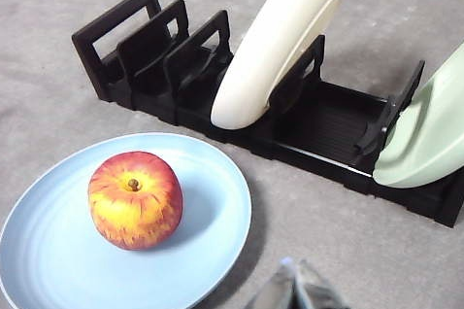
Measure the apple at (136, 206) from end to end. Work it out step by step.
True size ≈ 7.5 cm
Edges: (128, 151), (143, 247)
Size in pixels = sqrt((143 - 128)^2 + (247 - 151)^2) = 97 px
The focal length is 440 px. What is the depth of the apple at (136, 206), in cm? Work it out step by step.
Distance from the camera = focal length * true size / size in pixels = 440 * 7.5 / 97 = 34.0 cm
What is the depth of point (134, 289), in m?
0.336
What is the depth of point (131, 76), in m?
0.459
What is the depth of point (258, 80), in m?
0.321
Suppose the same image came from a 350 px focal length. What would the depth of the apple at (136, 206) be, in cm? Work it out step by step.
Distance from the camera = focal length * true size / size in pixels = 350 * 7.5 / 97 = 27.1 cm
